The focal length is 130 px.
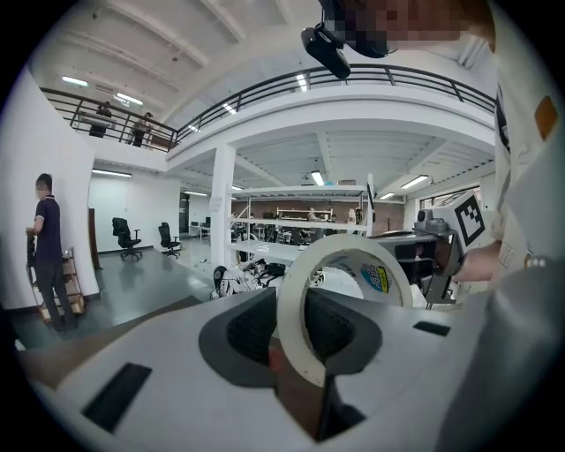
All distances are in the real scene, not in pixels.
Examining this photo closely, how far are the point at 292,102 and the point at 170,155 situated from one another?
332.6cm

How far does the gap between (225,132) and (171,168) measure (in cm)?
213.9

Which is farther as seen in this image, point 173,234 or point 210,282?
point 173,234

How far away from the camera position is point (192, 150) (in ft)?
7.556

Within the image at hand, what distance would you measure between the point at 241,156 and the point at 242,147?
1.410ft

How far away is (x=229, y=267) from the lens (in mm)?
2174

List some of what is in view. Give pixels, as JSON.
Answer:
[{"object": "roll", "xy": [343, 253]}]

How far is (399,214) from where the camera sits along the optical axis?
4771 mm

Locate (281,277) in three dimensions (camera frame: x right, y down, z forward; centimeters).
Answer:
(-6.8, 79.3, 188.4)

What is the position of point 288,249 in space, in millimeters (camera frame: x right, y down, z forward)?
(37, 387, 1993)

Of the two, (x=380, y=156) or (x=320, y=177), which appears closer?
(x=380, y=156)

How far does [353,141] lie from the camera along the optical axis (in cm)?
203.5

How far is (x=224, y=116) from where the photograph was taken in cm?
234.1

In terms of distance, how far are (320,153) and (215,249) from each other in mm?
2810

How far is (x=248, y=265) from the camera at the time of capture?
6.774ft

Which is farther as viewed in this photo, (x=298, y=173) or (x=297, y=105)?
(x=298, y=173)

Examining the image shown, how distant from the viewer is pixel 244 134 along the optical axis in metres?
1.740

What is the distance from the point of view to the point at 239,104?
6.574ft
